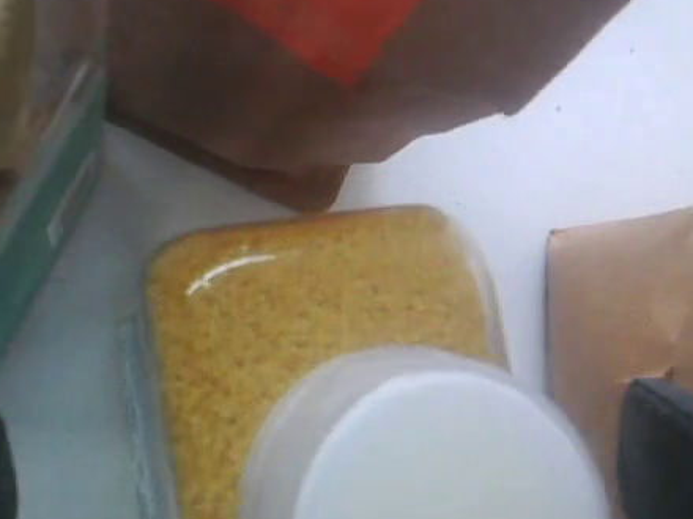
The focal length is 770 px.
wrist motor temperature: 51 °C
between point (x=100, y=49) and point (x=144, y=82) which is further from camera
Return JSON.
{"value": "point (x=144, y=82)"}
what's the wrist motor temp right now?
The wrist motor is at 51 °C.
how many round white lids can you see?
one
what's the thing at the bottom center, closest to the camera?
a round white cap
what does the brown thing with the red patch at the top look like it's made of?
brown paper
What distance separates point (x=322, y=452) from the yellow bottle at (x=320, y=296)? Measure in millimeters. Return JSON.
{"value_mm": 35}
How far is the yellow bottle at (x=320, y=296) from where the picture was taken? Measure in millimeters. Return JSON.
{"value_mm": 114}
